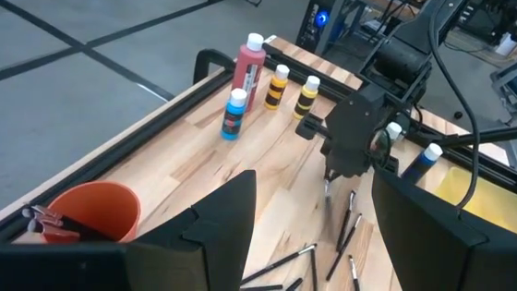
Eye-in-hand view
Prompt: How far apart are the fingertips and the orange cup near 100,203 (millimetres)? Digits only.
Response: 312

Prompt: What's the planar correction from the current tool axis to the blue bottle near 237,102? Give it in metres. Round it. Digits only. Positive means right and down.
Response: -0.11, 0.08

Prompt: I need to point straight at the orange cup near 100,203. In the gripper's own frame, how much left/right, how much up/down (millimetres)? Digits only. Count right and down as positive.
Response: -221, 132

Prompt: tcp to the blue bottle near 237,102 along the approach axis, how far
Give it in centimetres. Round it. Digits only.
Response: 40

